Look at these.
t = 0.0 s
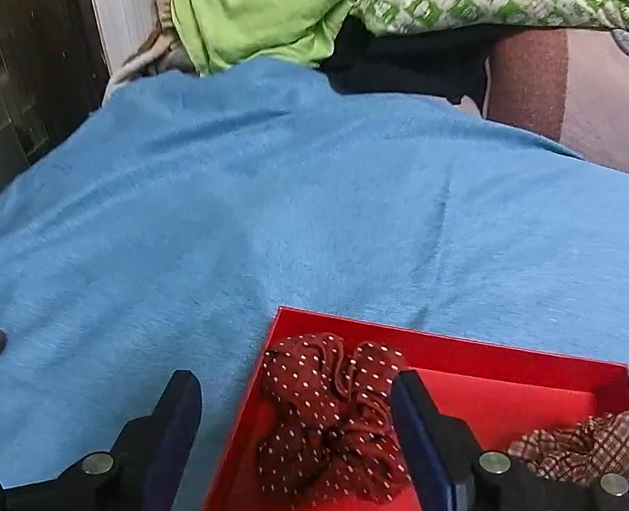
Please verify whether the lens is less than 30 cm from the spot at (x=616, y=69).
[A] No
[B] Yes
A
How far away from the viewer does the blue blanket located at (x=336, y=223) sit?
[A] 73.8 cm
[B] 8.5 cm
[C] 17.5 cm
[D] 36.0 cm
D
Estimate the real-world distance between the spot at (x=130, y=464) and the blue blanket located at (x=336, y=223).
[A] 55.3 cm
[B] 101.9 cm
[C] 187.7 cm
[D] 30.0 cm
D
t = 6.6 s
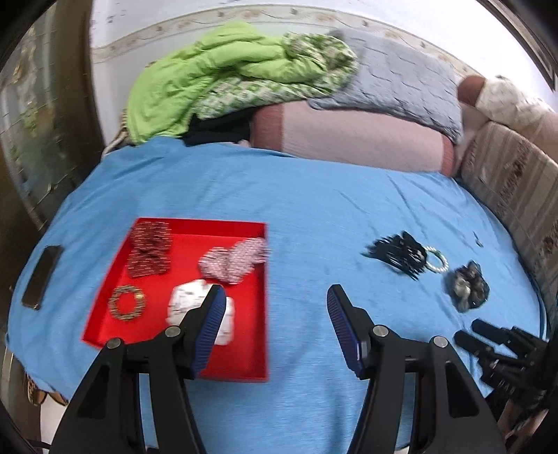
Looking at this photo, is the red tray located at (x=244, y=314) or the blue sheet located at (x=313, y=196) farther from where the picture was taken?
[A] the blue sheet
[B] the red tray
A
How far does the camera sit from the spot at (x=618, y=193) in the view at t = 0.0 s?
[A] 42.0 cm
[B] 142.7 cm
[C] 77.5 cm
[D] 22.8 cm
A
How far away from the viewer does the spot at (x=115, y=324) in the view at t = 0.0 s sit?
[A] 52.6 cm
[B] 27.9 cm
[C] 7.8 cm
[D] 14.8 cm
B
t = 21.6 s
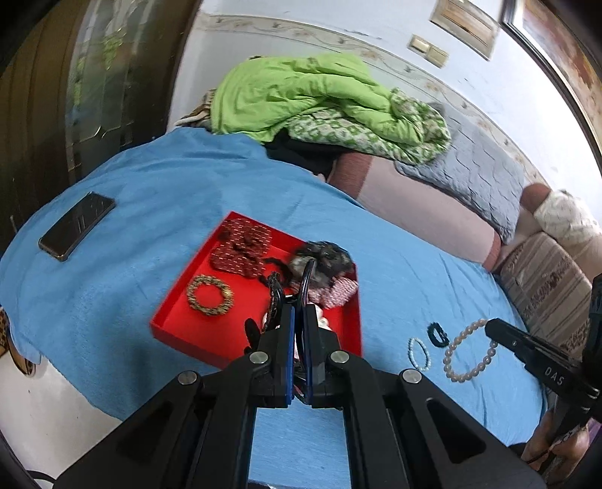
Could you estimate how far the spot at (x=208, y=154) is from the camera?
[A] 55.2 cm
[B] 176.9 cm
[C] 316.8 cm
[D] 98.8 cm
A
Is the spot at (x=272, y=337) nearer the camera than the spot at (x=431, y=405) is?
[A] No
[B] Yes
A
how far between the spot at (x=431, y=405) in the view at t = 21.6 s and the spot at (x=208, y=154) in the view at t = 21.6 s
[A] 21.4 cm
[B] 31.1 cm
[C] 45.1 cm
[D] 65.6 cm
D
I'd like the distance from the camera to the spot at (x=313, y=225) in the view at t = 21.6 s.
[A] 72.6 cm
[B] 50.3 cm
B
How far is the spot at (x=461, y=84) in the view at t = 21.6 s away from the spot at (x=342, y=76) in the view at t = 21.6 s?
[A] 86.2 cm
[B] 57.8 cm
B
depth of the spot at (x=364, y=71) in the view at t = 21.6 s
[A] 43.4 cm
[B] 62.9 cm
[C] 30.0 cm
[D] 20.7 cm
B
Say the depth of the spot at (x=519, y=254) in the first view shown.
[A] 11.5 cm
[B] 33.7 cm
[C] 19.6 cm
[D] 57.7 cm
B
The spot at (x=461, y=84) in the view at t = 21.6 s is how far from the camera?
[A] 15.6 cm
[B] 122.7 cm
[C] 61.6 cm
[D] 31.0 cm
C
